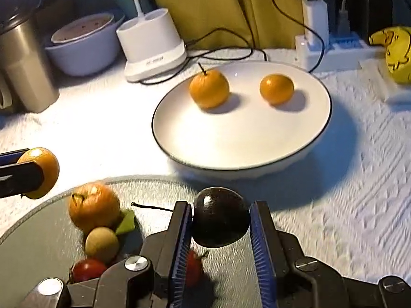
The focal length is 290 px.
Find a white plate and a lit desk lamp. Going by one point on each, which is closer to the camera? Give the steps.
White plate: at (271, 146), depth ~ 26.2 cm
Lit desk lamp: at (148, 51), depth ~ 43.8 cm
Comparison: 26.2 < 43.8
Answer: white plate
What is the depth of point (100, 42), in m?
0.420
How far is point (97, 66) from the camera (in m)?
0.453
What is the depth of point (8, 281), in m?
0.183
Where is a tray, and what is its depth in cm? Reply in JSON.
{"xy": [2, 258], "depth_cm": 20.1}
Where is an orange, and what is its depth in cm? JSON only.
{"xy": [49, 167], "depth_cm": 16.3}
